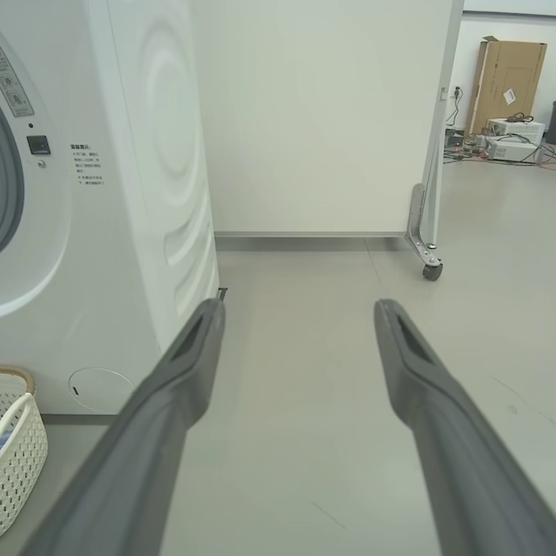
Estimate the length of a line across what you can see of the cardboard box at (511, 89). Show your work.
True span ~ 46.0 cm
Opposite edges: (474, 82), (535, 94)
Span in the image = sqrt((535 - 474)**2 + (94 - 82)**2) = 62 px
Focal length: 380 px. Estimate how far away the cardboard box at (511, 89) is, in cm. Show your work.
Depth = focal length * true span / span in the image = 380 * 46.0 / 62 = 281.9 cm
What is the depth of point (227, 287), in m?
1.074
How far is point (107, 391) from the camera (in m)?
0.620
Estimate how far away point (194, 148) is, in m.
0.778
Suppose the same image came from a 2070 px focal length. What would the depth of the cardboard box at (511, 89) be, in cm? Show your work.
Depth = focal length * true span / span in the image = 2070 * 46.0 / 62 = 1535.8 cm
